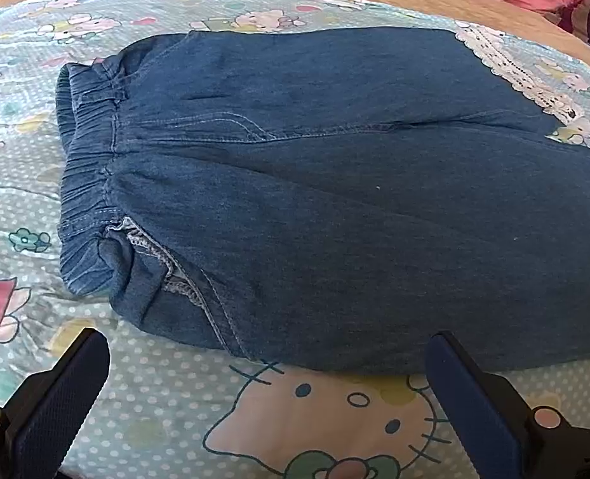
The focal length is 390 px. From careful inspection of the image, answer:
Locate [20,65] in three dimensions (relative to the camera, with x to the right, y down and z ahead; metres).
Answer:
(-0.315, -0.200, 0.335)

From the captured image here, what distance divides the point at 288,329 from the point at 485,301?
0.349ft

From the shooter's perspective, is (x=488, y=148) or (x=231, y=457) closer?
(x=231, y=457)

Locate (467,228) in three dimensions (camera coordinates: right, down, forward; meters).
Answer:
(0.104, -0.006, 0.218)

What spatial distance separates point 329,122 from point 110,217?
0.167m

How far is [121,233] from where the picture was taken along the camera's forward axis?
7.13 inches

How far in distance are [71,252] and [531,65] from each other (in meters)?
0.596

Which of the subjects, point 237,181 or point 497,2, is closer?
point 237,181

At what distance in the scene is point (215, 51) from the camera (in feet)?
1.021

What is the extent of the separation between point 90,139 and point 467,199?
0.830 feet

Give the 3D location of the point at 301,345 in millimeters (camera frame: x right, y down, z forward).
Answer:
(3, 46, 165)

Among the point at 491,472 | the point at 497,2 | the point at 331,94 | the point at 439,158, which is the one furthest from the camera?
the point at 497,2

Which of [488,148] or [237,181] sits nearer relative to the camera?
[237,181]

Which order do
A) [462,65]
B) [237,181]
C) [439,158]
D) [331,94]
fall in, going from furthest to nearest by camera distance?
[462,65] > [331,94] > [439,158] > [237,181]

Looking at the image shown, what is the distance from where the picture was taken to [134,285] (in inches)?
6.77

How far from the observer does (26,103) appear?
28.8 centimetres

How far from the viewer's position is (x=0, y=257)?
18.6 centimetres

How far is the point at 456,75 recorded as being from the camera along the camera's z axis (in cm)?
36.7

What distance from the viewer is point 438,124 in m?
0.289

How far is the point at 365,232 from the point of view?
0.200 m

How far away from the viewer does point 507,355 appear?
0.173m

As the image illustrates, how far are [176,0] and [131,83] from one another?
0.927 ft

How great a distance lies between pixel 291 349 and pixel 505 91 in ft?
1.269
